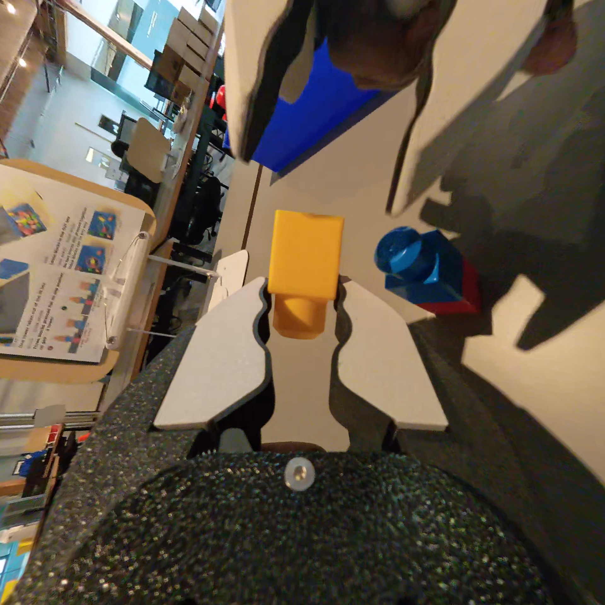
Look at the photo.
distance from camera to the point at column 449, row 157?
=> 7.8 centimeters
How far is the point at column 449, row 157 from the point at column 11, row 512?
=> 441.9 centimeters
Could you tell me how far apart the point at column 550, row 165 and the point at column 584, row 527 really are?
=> 21.0 centimeters
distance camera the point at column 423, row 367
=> 7.9 centimeters
